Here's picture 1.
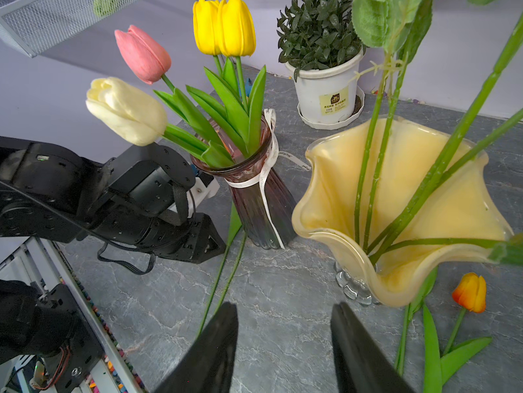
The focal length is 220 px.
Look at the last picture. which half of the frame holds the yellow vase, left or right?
Right
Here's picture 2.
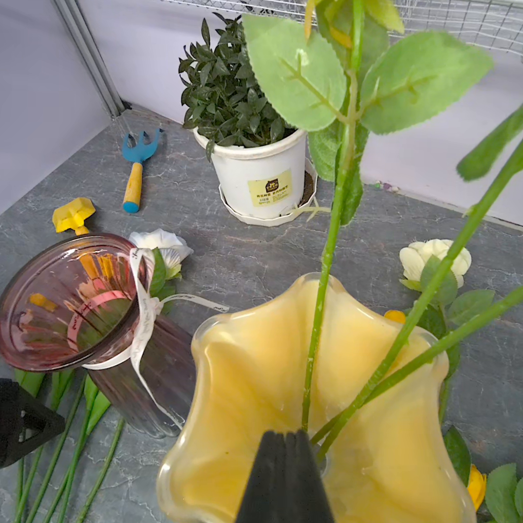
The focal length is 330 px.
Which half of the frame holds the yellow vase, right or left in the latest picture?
Right
